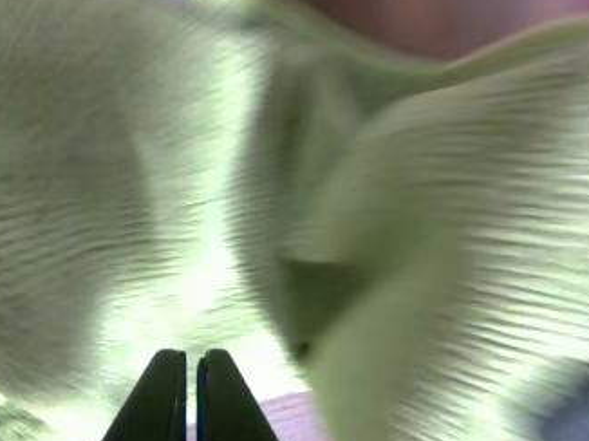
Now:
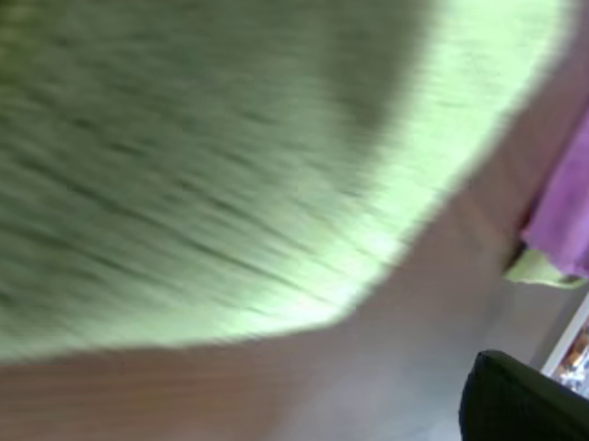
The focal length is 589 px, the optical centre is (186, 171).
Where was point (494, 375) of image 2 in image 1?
on the gripper
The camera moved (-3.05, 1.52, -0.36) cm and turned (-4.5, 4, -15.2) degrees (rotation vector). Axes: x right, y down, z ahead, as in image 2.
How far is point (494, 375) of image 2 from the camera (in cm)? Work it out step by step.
Match in image 1: it moves with the camera, so can't triangulate
Depth: about 8.4 cm
